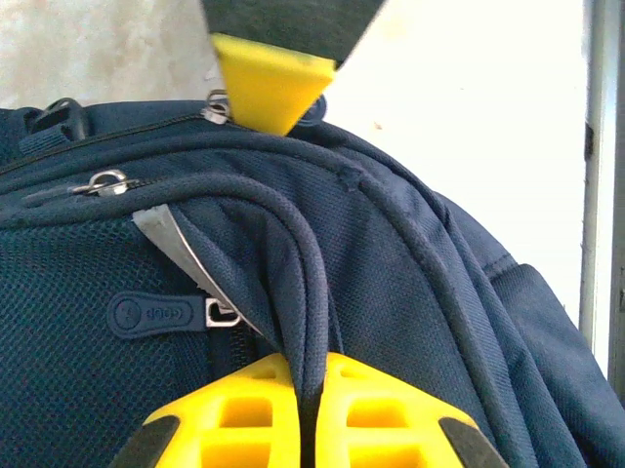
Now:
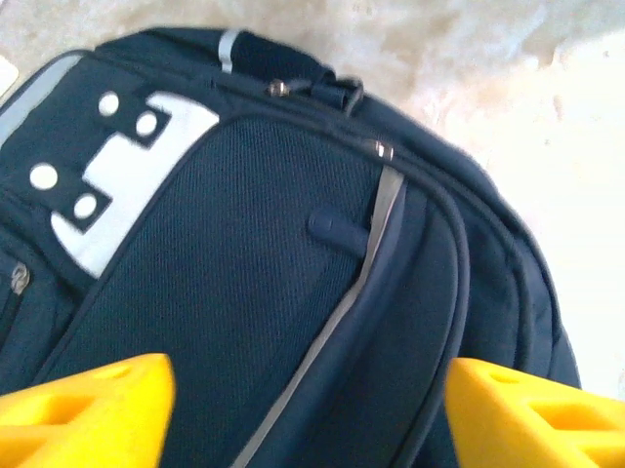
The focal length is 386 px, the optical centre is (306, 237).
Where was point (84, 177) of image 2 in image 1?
out of view
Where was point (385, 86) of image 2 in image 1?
hidden
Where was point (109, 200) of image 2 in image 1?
out of view
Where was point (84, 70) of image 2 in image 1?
out of view
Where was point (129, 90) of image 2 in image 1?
out of view
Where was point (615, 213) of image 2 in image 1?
[543, 172]
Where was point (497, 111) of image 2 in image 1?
[409, 52]
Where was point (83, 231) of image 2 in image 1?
out of view
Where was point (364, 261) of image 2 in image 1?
[207, 323]
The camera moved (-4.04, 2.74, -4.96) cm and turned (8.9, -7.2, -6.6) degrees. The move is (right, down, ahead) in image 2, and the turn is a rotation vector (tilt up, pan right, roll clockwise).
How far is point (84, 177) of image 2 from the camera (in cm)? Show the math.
Match in image 1: out of view, so can't triangulate
Estimated depth ≈ 22.8 cm
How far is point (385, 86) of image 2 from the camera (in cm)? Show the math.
Match in image 1: hidden, so can't triangulate
Estimated depth ≈ 31.0 cm
